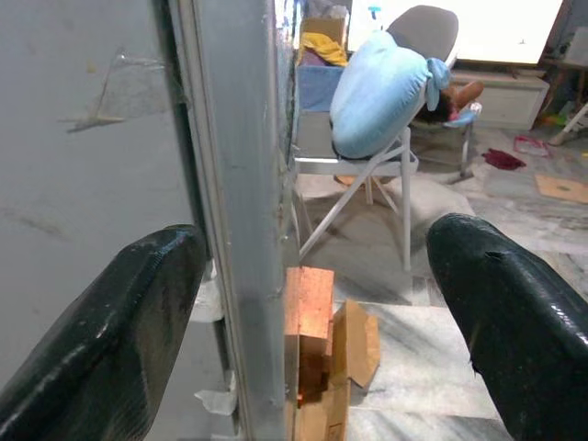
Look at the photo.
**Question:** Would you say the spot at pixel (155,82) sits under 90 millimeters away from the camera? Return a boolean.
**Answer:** False

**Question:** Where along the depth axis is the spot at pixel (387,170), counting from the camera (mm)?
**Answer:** 1018 millimeters.

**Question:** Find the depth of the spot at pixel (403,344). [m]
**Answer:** 1.031 meters.

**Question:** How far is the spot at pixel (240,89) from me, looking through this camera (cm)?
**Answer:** 15.9 centimeters.

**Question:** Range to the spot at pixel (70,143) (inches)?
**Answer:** 6.8 inches.

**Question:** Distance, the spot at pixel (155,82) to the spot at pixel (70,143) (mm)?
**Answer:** 55 millimeters.

